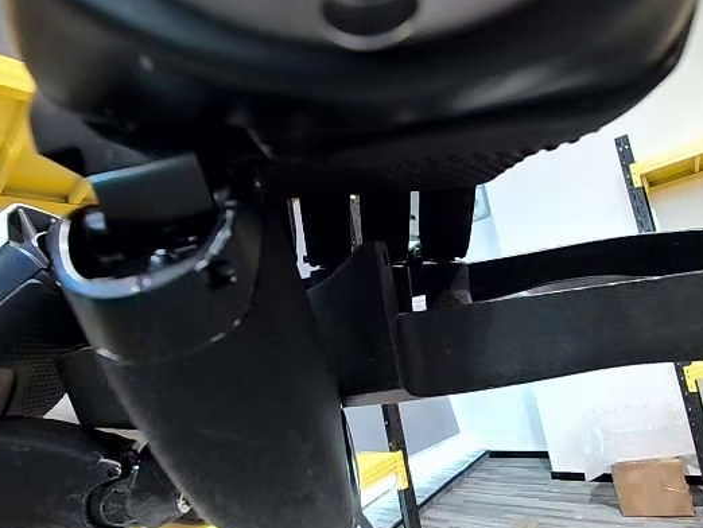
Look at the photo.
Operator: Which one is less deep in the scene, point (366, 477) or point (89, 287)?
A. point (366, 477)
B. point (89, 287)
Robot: B.
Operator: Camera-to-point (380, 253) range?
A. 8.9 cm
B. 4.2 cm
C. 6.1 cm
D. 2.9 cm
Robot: A.
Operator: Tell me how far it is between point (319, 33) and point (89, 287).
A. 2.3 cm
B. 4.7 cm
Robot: B.
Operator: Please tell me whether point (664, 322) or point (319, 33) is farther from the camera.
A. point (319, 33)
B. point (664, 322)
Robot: B.
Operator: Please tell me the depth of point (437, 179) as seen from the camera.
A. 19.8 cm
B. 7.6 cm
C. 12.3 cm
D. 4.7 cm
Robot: B.
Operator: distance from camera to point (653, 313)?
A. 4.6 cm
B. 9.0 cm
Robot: B.
